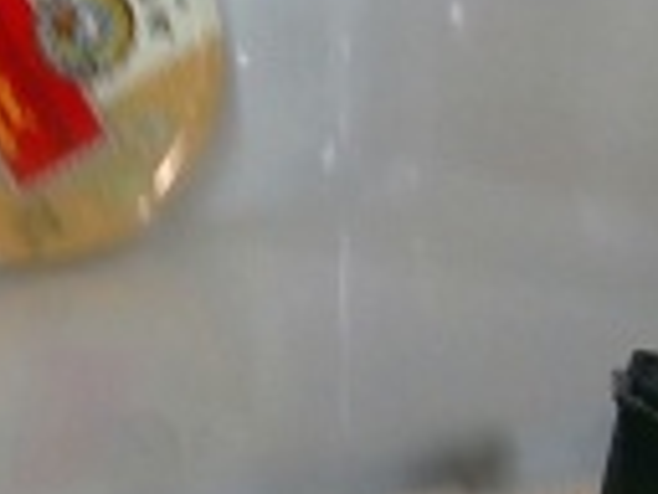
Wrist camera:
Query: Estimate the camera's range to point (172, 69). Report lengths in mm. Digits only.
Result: 193
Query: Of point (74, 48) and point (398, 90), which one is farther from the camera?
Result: point (398, 90)
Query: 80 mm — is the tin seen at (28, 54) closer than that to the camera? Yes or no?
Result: No.
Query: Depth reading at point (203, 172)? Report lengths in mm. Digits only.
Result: 232
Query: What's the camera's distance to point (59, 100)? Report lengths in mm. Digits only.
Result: 187
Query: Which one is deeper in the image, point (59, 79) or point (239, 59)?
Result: point (239, 59)
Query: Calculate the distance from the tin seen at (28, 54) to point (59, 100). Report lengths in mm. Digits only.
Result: 9
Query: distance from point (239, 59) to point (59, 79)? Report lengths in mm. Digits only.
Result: 54
